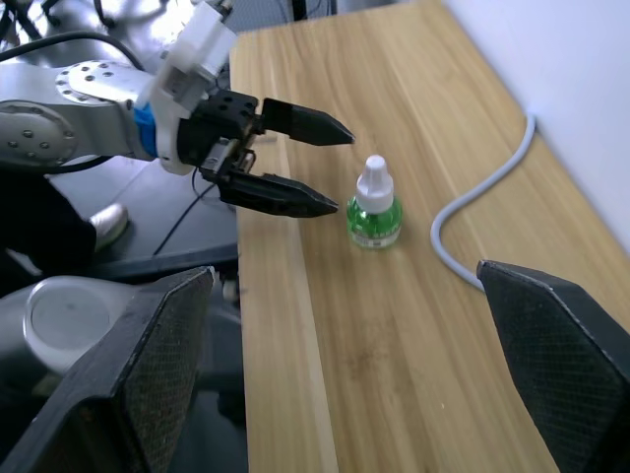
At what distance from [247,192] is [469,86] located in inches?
12.26

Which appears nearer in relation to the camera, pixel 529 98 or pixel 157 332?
pixel 157 332

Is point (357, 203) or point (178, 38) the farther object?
point (357, 203)

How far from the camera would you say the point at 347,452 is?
248mm

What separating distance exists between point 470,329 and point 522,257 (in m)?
0.08

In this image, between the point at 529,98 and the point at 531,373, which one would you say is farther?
the point at 529,98

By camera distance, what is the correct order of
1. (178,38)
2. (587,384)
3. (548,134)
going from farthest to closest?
(548,134)
(178,38)
(587,384)

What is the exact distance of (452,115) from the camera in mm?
410

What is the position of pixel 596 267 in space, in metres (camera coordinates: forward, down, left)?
(0.301, 0.027, -0.221)

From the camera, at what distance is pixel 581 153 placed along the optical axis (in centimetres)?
34.1

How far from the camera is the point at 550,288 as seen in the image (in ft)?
0.25

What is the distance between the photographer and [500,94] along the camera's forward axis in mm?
426

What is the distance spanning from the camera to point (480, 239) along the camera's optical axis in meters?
0.32

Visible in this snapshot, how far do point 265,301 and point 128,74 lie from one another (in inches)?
7.86

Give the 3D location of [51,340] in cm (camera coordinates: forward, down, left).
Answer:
(32.4, 9.1, 22.4)

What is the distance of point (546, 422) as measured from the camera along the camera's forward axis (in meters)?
0.07

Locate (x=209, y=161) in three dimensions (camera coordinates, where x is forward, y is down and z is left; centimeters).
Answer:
(25.2, -4.8, 7.0)

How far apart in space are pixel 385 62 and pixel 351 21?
10.6 cm

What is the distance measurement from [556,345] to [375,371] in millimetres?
216

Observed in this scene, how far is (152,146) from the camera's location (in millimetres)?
277

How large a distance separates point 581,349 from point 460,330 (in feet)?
0.76

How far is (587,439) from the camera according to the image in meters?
0.06

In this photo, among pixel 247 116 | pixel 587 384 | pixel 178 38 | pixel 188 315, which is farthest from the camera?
pixel 247 116
